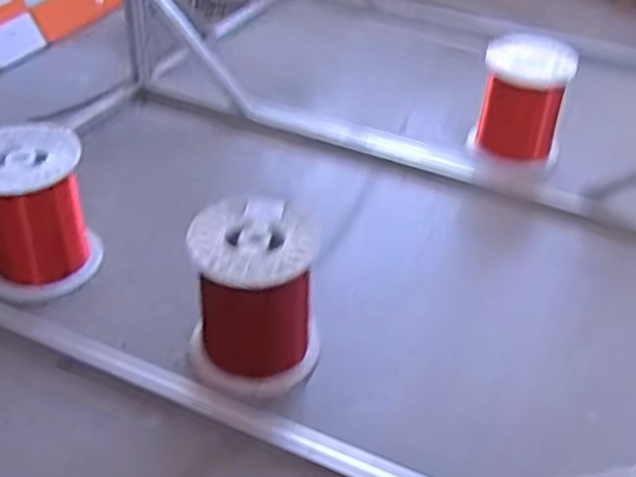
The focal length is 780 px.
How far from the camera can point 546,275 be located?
1.597 m

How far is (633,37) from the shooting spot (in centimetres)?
261.9

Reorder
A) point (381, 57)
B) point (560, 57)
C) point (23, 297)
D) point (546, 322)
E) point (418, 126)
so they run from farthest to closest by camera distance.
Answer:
point (381, 57), point (418, 126), point (560, 57), point (546, 322), point (23, 297)

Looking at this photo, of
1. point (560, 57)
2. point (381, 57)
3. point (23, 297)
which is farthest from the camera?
point (381, 57)

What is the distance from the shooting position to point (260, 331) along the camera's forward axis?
46.16 inches

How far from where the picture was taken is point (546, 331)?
4.841ft

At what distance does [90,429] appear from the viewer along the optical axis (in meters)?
1.132

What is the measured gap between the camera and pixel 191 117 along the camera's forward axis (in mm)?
1890

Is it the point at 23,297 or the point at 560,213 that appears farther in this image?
the point at 560,213

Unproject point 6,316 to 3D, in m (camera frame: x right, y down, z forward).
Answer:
(-0.523, 0.131, 1.313)

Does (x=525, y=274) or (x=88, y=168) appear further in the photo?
(x=88, y=168)

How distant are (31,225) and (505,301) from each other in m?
0.895

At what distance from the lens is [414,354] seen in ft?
4.482

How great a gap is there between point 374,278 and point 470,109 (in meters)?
0.622

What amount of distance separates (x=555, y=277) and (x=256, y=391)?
0.719 metres

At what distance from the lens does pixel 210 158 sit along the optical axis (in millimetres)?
1831

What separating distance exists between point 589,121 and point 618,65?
0.726 ft

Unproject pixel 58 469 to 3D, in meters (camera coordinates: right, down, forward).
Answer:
(-0.356, 0.317, 1.073)

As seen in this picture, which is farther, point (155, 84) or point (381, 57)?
point (381, 57)

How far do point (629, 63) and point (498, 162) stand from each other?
1218mm

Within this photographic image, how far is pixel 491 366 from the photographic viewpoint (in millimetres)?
1379

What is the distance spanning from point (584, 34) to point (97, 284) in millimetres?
2027

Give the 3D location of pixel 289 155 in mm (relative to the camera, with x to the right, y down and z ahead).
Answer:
(-66, -189, 1766)
